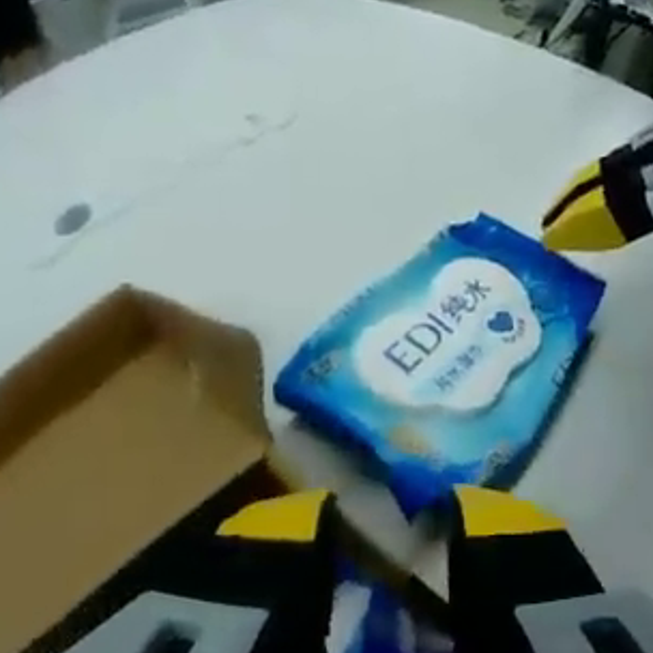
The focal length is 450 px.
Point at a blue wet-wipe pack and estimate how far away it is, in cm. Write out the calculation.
Position in the image: (441, 370)
Opposite edges: (376, 284), (542, 431)
Apparent size = √((542 - 376)² + (431 - 284)²) = 222 px
True size ≈ 11.7 cm
Distance = focal length · true size / apparent size = 450 · 11.7 / 222 = 23.7 cm
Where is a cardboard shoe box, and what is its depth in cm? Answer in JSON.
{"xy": [44, 508], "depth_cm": 16.5}
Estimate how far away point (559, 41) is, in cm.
194.1
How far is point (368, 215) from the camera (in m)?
0.347
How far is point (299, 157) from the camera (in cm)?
39.5
